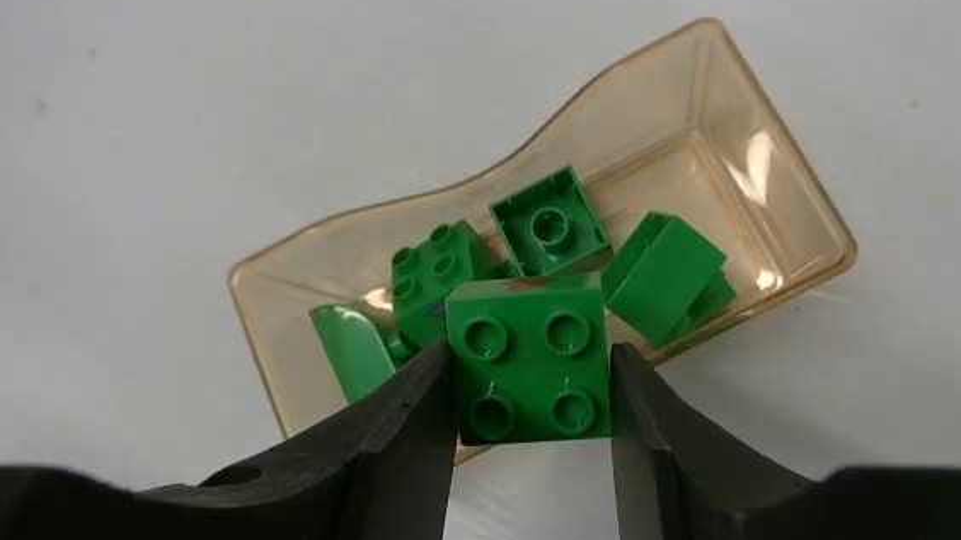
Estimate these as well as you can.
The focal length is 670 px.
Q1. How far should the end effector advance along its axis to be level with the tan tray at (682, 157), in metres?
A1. 0.107 m.

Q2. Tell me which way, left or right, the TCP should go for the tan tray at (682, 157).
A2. Right.

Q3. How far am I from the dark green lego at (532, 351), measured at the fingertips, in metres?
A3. 0.016 m.

